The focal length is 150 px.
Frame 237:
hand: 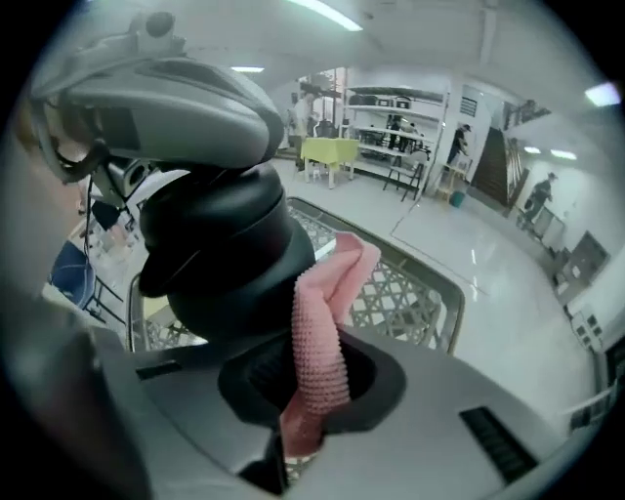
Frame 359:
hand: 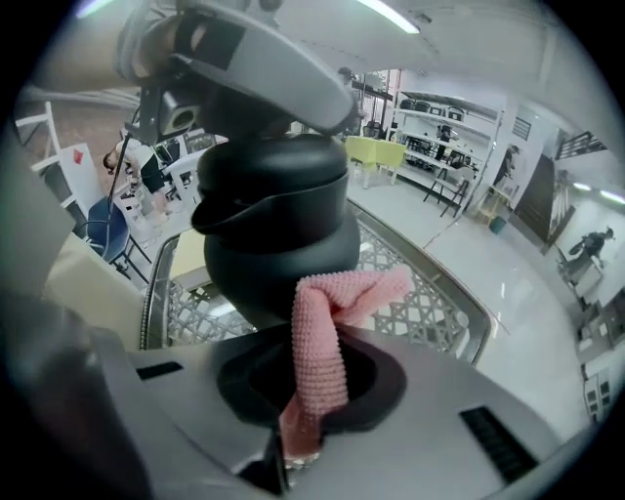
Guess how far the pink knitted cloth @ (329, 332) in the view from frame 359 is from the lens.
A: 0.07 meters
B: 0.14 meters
A: 0.07 meters

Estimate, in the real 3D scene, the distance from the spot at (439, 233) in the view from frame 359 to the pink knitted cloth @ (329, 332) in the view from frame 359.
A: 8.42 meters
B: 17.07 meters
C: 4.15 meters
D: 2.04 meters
D: 2.04 meters

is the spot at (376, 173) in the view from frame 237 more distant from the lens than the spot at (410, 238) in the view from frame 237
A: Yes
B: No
A: Yes

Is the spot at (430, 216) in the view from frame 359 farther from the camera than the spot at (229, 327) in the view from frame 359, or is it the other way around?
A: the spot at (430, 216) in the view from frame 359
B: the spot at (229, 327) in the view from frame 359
A: the spot at (430, 216) in the view from frame 359

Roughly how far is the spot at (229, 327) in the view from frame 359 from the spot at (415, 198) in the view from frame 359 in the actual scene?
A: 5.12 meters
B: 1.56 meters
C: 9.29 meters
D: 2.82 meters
D: 2.82 meters

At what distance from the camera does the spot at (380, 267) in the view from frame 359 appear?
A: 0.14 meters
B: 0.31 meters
B: 0.31 meters

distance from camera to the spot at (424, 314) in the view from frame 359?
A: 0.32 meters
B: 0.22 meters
B: 0.22 meters

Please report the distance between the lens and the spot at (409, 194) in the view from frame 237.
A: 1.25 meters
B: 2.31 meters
B: 2.31 meters

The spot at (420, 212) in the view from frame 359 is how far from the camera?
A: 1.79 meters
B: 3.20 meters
A: 1.79 meters

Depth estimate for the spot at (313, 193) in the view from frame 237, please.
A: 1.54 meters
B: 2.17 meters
B: 2.17 meters

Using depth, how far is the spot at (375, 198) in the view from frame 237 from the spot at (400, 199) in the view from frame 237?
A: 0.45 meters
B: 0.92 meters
A: 0.45 meters

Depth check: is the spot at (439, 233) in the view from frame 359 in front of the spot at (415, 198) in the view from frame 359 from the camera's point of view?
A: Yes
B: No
A: Yes

